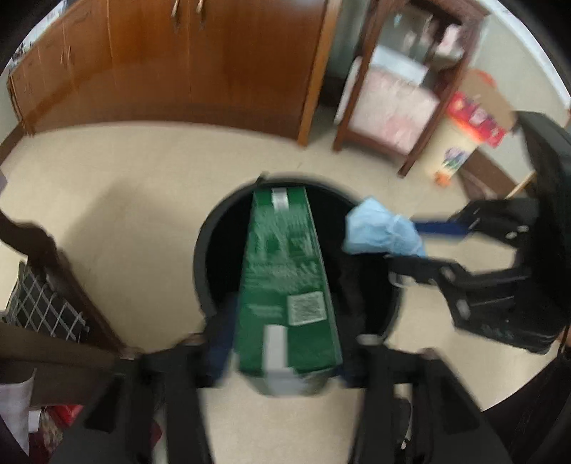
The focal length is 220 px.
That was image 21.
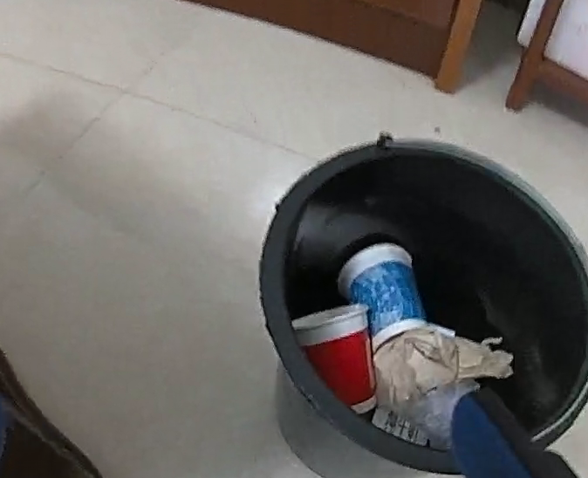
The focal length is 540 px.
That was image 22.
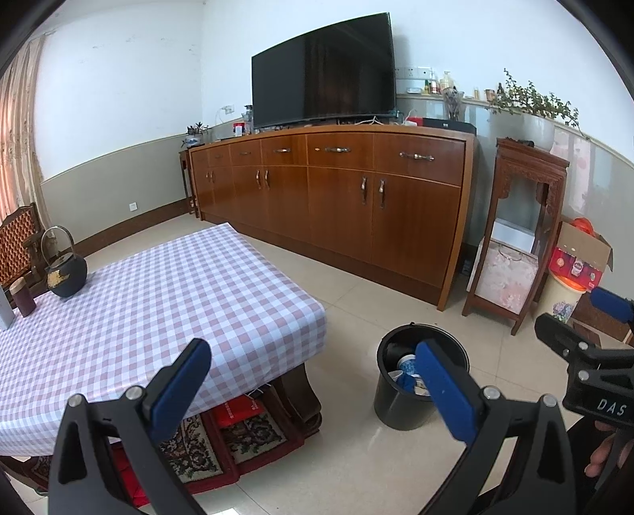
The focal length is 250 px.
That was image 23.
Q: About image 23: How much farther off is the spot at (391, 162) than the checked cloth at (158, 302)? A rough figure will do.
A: 534 millimetres.
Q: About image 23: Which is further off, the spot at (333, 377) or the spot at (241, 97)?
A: The spot at (241, 97).
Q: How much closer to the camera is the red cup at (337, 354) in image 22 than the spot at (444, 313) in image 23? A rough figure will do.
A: 570 millimetres.
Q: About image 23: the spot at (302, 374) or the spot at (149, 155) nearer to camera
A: The spot at (302, 374).
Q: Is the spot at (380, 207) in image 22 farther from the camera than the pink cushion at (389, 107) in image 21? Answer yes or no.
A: No.
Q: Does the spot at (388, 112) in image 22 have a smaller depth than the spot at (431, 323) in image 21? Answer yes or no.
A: No.
